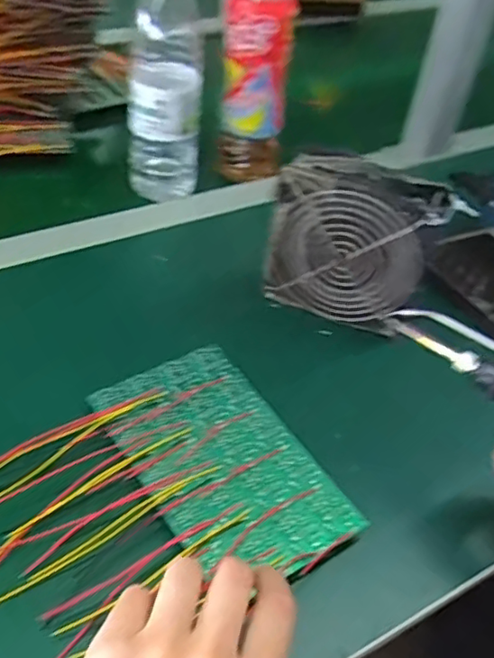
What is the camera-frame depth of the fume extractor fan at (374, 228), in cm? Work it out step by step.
Edge pixels: (297, 155), (471, 213)
Real size parallel to the image plane ~ 14.2 cm
Apparent size = sqrt((471 - 297)**2 + (213 - 155)**2) = 183 px
Focal length ~ 620 px
Depth = focal length * real size / apparent size = 620 * 14.2 / 183 = 48.1 cm
